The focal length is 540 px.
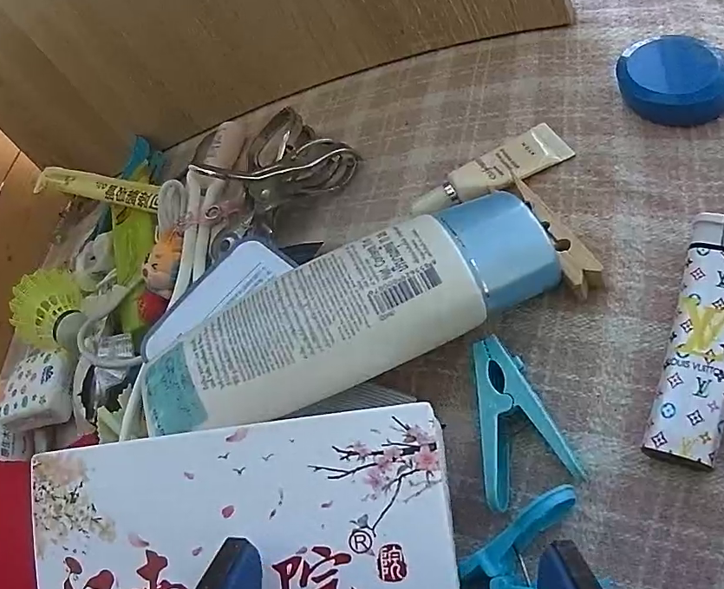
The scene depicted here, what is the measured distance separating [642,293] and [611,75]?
0.370 feet

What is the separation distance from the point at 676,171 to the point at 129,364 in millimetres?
276

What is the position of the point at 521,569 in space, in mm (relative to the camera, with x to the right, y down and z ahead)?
(44, 75, 129)

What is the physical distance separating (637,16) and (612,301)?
16.6 centimetres

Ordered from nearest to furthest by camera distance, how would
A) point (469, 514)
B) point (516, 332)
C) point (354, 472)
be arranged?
1. point (354, 472)
2. point (469, 514)
3. point (516, 332)

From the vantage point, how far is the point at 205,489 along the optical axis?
0.12 m

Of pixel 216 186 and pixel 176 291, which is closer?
pixel 176 291

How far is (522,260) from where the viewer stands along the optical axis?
160 mm

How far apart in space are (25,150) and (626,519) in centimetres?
63.2

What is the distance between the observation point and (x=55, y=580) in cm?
11.6

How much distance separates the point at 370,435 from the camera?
0.12m

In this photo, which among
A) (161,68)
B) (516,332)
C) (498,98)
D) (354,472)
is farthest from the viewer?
(161,68)

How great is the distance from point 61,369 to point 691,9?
425 mm

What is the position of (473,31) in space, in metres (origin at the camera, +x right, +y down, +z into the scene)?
(0.057, -0.147, 0.264)

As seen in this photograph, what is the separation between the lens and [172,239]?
266mm

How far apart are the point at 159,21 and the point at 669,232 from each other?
337mm

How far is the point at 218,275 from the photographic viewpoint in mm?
212

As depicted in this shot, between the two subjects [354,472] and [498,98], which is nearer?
[354,472]

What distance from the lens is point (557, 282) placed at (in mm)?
165

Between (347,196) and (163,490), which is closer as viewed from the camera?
(163,490)

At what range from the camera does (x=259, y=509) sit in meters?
0.12

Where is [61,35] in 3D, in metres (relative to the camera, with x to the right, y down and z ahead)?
(-0.243, -0.224, 0.350)

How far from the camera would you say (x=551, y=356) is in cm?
16.5
